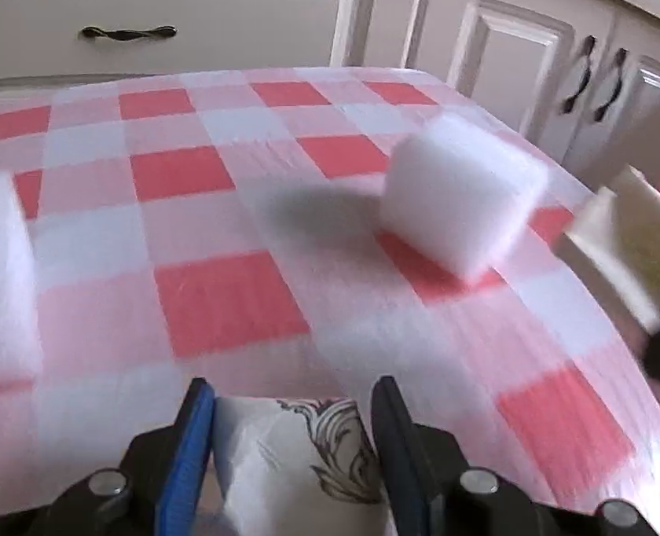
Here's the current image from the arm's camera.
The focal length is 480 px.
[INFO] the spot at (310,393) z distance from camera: 0.177 m.
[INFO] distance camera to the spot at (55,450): 0.137 m.
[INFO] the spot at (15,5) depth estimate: 0.474 m.
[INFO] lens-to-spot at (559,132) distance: 0.673 m.
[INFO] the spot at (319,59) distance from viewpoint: 0.585 m.
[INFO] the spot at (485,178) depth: 0.200 m.
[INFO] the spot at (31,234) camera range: 0.214 m.
